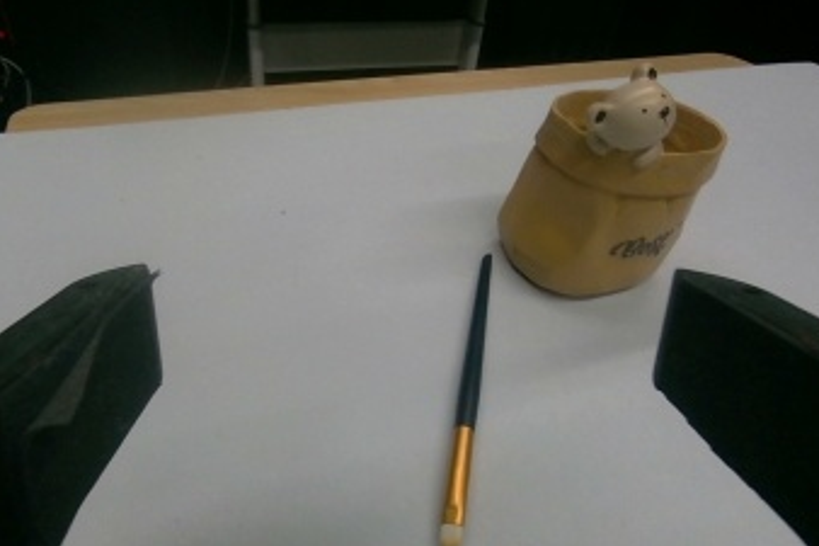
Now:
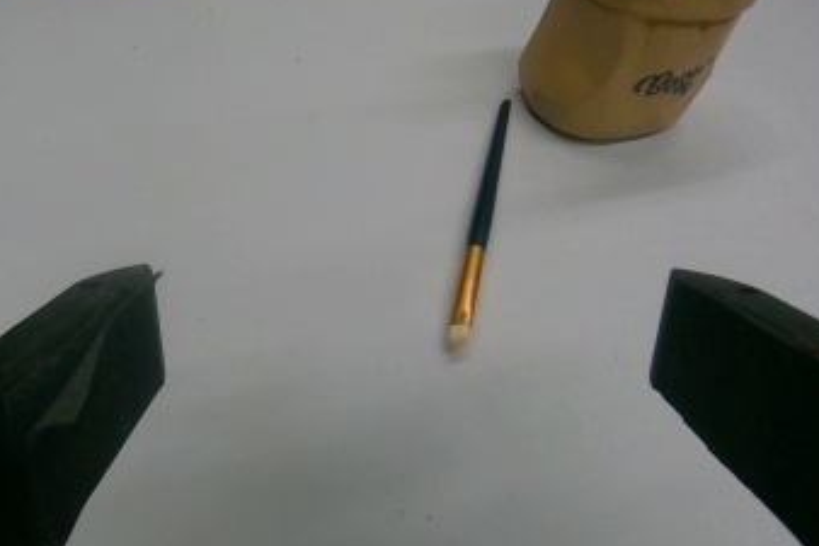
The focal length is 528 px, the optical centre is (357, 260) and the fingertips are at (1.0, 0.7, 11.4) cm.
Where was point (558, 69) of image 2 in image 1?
[536, 230]
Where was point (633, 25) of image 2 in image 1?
[604, 199]
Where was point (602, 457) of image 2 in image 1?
out of view
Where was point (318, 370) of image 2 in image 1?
out of view
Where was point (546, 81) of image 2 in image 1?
[525, 240]
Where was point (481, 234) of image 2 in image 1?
[469, 412]
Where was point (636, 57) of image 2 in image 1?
[609, 226]
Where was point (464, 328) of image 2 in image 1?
[456, 530]
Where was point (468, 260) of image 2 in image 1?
[457, 444]
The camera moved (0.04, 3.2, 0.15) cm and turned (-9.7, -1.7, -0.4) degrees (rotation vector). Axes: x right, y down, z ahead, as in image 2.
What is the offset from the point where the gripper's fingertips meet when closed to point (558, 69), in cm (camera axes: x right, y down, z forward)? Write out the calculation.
Match in image 1: (536, 230)
Lens distortion: small
Without the rotation = (536, 230) rotated by (9.7, 1.7, 0.4) degrees = (559, 139)
Parallax in y = 139 - 69 = 70 px
Pixels from centre = 139 - 260 = -121 px
Depth = (focal length · move down - pixels from centre · move ahead) / parallax = (528 · 3.2 - (-121) · 0.15) / 70 = (1689.6 - (-18.15)) / 70 = 1707.75 / 70 = 24.4 cm
Right of the camera = (x - centre x) · depth / focal length = (558 - 357) · 24.4 / 528 = 9.3 cm
Down from the camera = (y - centre y) · depth / focal length = (69 - 260) · 24.4 / 528 = -8.8 cm
Offset = (right, down, depth) - fingertips = (9.3, -8.8, 24.4) - (1.0, 0.7, 11.4) = (8.3, -9.5, 13.0) cm
Between the fingers? no
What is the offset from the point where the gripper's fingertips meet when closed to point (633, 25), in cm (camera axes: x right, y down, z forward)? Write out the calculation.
Match in image 1: (604, 199)
Lens distortion: small
Without the rotation = (604, 199) rotated by (9.7, 1.7, 0.4) degrees = (633, 106)
Parallax in y = 106 - 25 = 81 px
Pixels from centre = 106 - 260 = -154 px
Depth = (focal length · move down - pixels from centre · move ahead) / parallax = (528 · 3.2 - (-154) · 0.15) / 81 = (1689.6 - (-23.1)) / 81 = 1712.7 / 81 = 21.1 cm
Right of the camera ≈ 11.2 cm
Down from the camera ≈ -9.5 cm
Offset = (right, down, depth) - fingertips = (11.2, -9.5, 21.1) - (1.0, 0.7, 11.4) = (10.2, -10.2, 9.7) cm
Between the fingers? no
